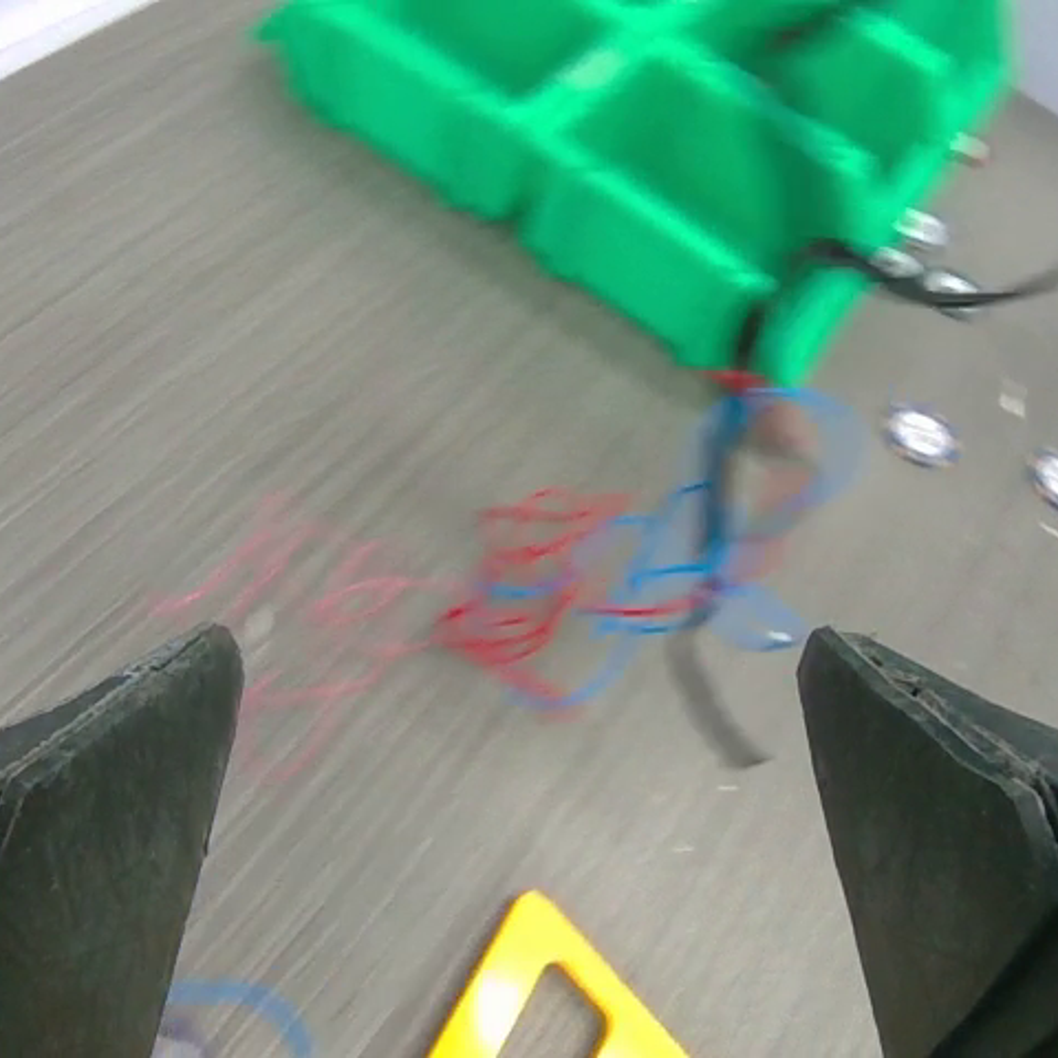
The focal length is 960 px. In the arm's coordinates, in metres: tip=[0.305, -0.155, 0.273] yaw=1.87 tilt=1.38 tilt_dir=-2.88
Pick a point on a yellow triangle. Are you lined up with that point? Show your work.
Yellow triangle: at (536, 942)
Spot straight below the gripper: (427, 894)
Error right in the picture ≈ 0.042 m
Error up in the picture ≈ -0.018 m
Picture right, in the arm's axes = (cos(yaw), sin(yaw)) = (cos(1.87), sin(1.87)) = (-0.295, 0.956)
Picture up, in the arm's axes = (-sin(yaw), cos(yaw)) = (-0.956, -0.295)
Move = error right × picture right + error up × picture up = 0.042 × (-0.295, 0.956) + (-0.018) × (-0.956, -0.295) = (0.005, 0.045) m
Goal = tip + move = (0.305, -0.155) + (0.005, 0.045) = (0.310, -0.110) m
Distance to move = √(0.005² + 0.045²) = 0.045 m
Lined up (within 0.02 m)? 0.045 ≥ 0.02, so no
